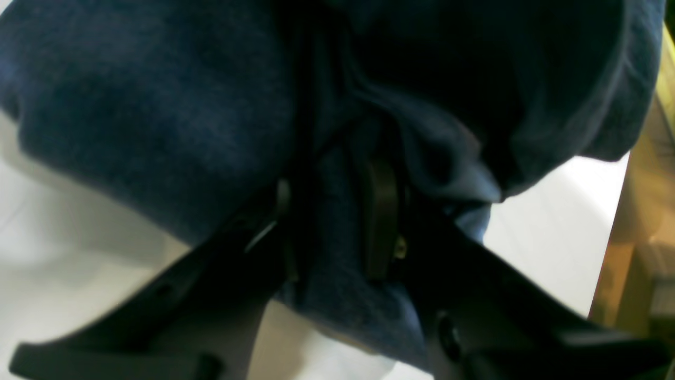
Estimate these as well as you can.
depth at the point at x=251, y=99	10.6 cm.
